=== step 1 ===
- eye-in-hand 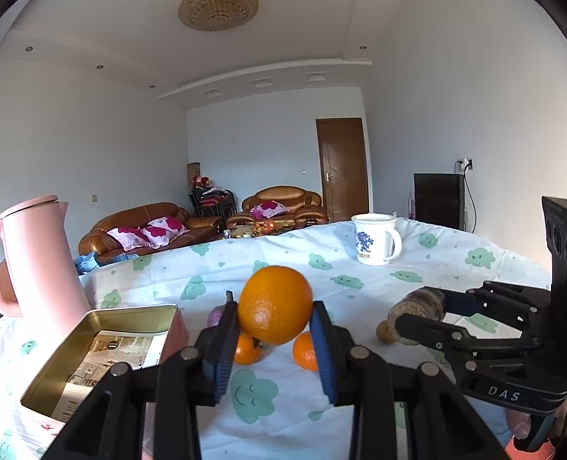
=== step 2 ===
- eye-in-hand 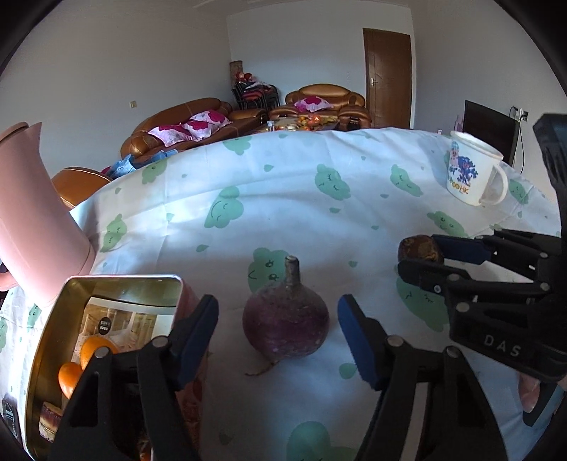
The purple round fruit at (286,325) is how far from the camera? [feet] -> The distance between the lens and the purple round fruit at (286,325) is 0.3 feet.
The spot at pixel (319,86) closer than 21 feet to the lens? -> Yes.
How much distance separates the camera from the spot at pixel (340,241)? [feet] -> From the viewpoint of this photo, the spot at pixel (340,241) is 0.7 feet away.
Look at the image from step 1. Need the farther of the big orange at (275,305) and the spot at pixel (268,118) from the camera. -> Between the big orange at (275,305) and the spot at pixel (268,118), the one lying at greater depth is the spot at pixel (268,118).
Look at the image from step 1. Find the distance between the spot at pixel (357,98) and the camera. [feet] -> The z-distance from the camera to the spot at pixel (357,98) is 13.1 feet.
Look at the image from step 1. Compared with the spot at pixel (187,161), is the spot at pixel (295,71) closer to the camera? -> Yes.
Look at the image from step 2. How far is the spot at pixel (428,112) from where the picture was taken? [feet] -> The spot at pixel (428,112) lies at roughly 7.7 feet from the camera.
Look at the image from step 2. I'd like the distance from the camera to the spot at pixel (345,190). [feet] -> The camera sees the spot at pixel (345,190) at a depth of 0.9 feet.
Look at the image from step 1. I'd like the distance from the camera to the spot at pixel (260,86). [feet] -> The distance between the lens and the spot at pixel (260,86) is 12.7 feet.
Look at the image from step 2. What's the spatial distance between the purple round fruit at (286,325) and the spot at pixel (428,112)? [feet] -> The 3D distance between the purple round fruit at (286,325) and the spot at pixel (428,112) comes to 12.8 feet.
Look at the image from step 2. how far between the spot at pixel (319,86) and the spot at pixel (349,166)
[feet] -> The real-world distance between the spot at pixel (319,86) and the spot at pixel (349,166) is approximately 12.1 feet.
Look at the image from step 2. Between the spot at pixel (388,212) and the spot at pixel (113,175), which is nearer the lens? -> Between the spot at pixel (113,175) and the spot at pixel (388,212), the one more in the foreground is the spot at pixel (388,212).
